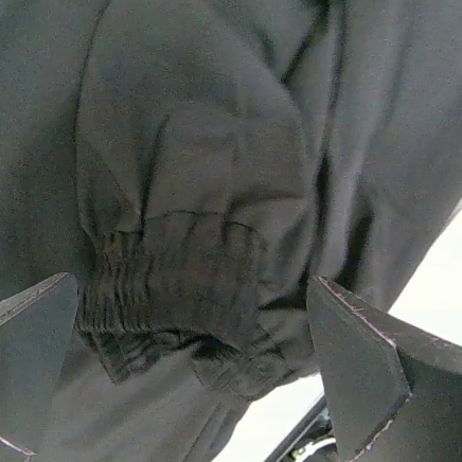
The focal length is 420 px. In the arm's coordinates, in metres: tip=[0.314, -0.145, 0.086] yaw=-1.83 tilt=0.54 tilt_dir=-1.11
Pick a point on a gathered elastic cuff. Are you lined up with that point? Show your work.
Gathered elastic cuff: pixel (171, 298)
Spot straight below the gripper: (146, 220)
Error right in the image ≈ 0.003 m
Error up in the image ≈ -0.030 m
Image right, in the arm's axes = (cos(yaw), sin(yaw)) = (cos(-1.83), sin(-1.83)) = (-0.256, -0.967)
Image up, in the arm's axes = (-sin(yaw), cos(yaw)) = (0.967, -0.256)
Move = error right * image right + error up * image up = 0.003 * (-0.256, -0.967) + (-0.030) * (0.967, -0.256) = (-0.030, 0.005) m
Target = tip + move = (0.314, -0.145) + (-0.030, 0.005) = (0.284, -0.140) m
Distance to move = sqrt((-0.030)^2 + 0.005^2) = 0.030 m
Lined up (within 0.02 m)? 0.030 >= 0.02, so no
